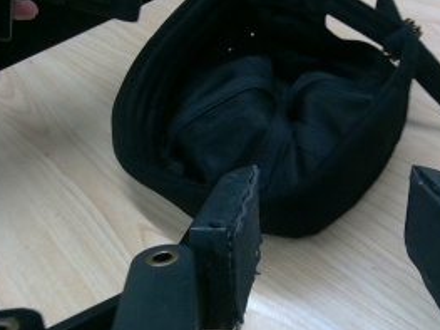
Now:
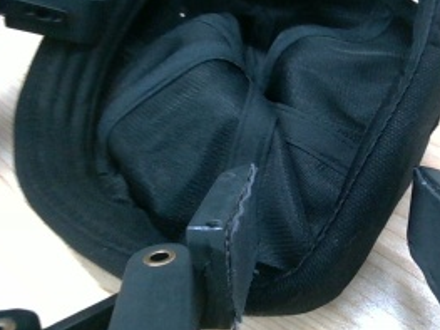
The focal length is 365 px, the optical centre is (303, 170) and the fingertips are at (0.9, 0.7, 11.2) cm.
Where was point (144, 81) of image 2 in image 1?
[206, 98]
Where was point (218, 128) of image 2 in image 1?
[254, 133]
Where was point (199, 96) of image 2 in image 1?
[243, 111]
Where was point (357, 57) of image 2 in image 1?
[354, 98]
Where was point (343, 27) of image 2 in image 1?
[347, 77]
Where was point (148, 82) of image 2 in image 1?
[209, 99]
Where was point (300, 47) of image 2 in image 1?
[315, 86]
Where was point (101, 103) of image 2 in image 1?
[172, 109]
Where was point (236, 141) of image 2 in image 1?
[265, 143]
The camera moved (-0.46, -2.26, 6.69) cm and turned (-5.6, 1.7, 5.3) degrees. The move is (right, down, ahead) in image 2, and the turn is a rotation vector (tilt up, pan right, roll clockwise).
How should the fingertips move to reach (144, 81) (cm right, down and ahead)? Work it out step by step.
In image 1: (206, 98)
Lens distortion: small
Without the rotation = (206, 98) rotated by (5.6, -1.7, -5.3) degrees = (184, 70)
Parallax in x = 184 − 144 = 40 px
Pixels from centre = 184 − 303 = -119 px
Depth = (focal length × move right − pixels from centre × move ahead) ÷ parallax = (365 × (-0.46) − (-119) × 6.69) ÷ 40 = (-167.9 − (-796.11)) ÷ 40 = 628.21 ÷ 40 = 15.7 cm
Right of the camera = (x − centre x) × depth ÷ focal length = (144 − 303) × 15.7 ÷ 365 = -6.8 cm
Down from the camera = (y − centre y) × depth ÷ focal length = (81 − 170) × 15.7 ÷ 365 = -3.8 cm
From the fingertips = (right, down, depth) − fingertips = (-6.8, -3.8, 15.7) − (0.9, 0.7, 11.2) = (-7.7, -4.5, 4.5) cm
Between the fingers? no
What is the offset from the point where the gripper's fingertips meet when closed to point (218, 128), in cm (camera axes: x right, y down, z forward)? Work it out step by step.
In image 1: (254, 133)
Lens distortion: small
Without the rotation = (254, 133) rotated by (5.6, -1.7, -5.3) degrees = (237, 102)
Parallax in y = 102 − 128 = -26 px
Pixels from centre = 102 − 170 = -68 px
Depth = (focal length × move down − pixels from centre × move ahead) ÷ parallax = (365 × (-2.26) − (-68) × 6.69) ÷ (-26) = (-824.9 − (-454.92)) ÷ (-26) = -369.98 ÷ (-26) = 14.2 cm
Right of the camera = (x − centre x) × depth ÷ focal length = (218 − 303) × 14.2 ÷ 365 = -3.3 cm
Down from the camera = (y − centre y) × depth ÷ focal length = (128 − 170) × 14.2 ÷ 365 = -1.6 cm
From the fingertips = (right, down, depth) − fingertips = (-3.3, -1.6, 14.2) − (0.9, 0.7, 11.2) = (-4.2, -2.3, 3.0) cm
Between the fingers? no
